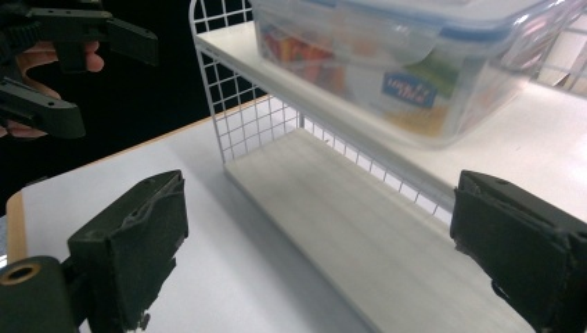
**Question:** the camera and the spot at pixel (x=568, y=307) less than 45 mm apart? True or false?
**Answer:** false

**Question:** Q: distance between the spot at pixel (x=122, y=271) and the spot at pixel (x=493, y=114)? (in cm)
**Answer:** ~21.1 cm

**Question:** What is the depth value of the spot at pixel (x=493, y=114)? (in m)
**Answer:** Looks like 0.187 m.

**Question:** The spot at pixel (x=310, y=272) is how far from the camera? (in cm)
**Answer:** It's 33.3 cm away.

